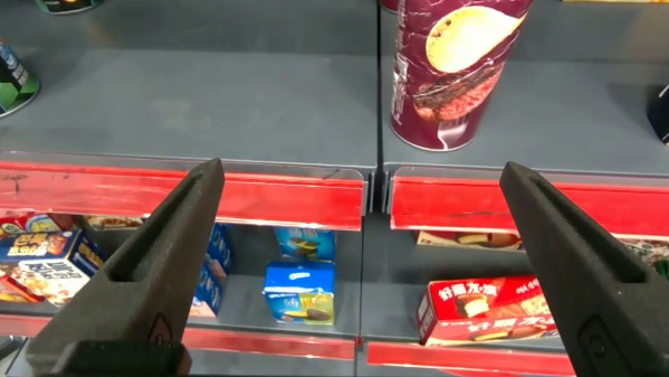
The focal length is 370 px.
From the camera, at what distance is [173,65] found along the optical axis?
34.1 cm

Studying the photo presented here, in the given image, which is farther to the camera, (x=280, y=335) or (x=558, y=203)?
(x=280, y=335)

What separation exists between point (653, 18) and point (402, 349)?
1.671 ft

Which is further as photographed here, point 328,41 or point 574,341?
point 328,41

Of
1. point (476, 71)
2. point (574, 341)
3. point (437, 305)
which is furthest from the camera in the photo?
point (437, 305)

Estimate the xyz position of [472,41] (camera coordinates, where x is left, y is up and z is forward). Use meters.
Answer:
(-0.075, 0.080, 0.197)

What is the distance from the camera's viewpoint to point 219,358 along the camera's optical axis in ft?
1.938

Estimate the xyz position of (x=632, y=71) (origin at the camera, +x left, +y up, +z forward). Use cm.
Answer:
(-25.8, 10.2, 30.9)

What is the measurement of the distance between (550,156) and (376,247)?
413mm

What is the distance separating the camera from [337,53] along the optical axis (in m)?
0.345

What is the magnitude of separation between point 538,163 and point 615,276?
191 mm

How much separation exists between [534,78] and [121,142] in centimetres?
34.1

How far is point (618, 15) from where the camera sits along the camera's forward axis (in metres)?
0.365

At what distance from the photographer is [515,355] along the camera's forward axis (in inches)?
21.32

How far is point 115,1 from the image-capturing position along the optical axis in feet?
1.393

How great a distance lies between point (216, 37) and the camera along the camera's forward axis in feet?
1.212

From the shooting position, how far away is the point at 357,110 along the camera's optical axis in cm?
29.5

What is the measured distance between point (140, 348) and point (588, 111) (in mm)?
331

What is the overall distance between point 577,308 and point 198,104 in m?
0.296

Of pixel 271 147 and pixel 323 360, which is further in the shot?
pixel 323 360

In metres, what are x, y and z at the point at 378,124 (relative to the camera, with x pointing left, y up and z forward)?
(-0.034, 0.050, 0.288)

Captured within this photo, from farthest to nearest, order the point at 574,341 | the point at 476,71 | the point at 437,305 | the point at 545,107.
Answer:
the point at 437,305, the point at 545,107, the point at 476,71, the point at 574,341

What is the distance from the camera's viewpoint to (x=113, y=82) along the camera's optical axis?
32.7 centimetres
